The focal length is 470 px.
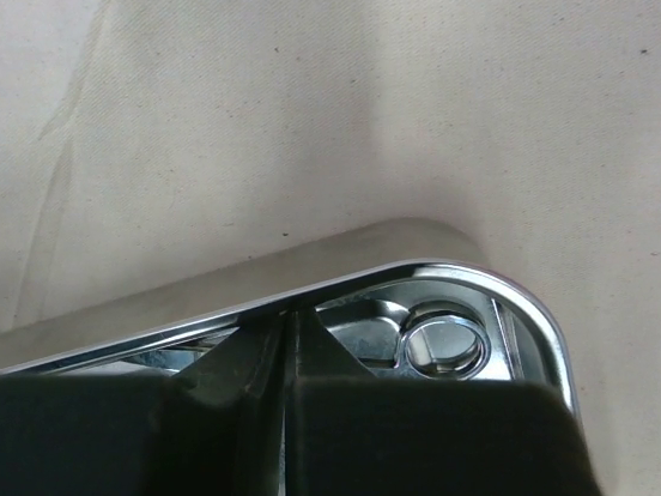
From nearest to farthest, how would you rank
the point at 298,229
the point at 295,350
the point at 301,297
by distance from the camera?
the point at 295,350, the point at 301,297, the point at 298,229

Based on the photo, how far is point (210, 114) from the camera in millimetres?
126

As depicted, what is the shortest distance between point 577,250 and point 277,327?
8.7cm

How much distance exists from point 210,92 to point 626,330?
0.458ft

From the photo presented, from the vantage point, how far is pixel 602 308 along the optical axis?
0.461 ft

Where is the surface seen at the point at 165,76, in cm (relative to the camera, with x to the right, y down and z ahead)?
(-4.5, -4.7, 12.3)

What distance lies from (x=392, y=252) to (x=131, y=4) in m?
0.09

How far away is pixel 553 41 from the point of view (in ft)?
0.37

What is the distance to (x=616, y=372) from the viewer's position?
15.0cm

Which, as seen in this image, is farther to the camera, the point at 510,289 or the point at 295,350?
the point at 510,289

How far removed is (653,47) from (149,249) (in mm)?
146

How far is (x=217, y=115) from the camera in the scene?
12.6 cm

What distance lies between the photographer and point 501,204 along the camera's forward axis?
13.0cm

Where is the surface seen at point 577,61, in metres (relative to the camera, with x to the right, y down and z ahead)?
(0.059, -0.045, 0.113)

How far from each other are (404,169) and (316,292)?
0.04 meters

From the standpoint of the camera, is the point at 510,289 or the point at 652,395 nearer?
the point at 510,289

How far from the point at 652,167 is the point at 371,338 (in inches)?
3.46

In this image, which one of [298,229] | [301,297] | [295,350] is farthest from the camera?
[298,229]

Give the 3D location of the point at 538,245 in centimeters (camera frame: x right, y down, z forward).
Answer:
(5.9, -0.1, 13.4)

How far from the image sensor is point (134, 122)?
0.423ft

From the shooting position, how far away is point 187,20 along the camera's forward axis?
4.58 inches

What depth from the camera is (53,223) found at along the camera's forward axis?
0.477 ft

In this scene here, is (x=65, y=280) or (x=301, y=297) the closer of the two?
(x=301, y=297)
